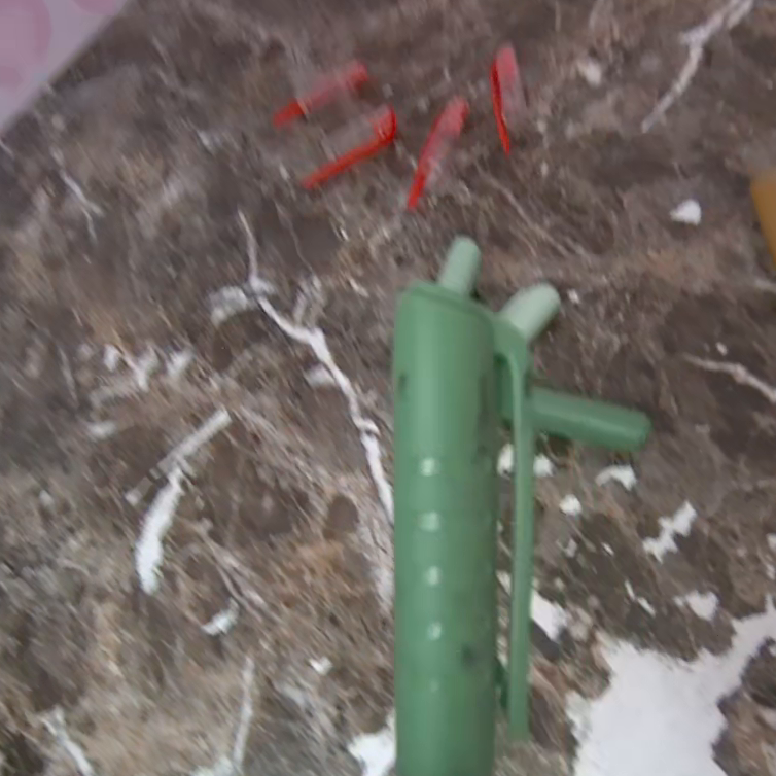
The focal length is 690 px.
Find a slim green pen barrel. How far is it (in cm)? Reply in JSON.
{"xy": [447, 384], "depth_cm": 8.0}
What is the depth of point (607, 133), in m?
0.29
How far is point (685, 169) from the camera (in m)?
0.27
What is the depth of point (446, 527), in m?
0.08
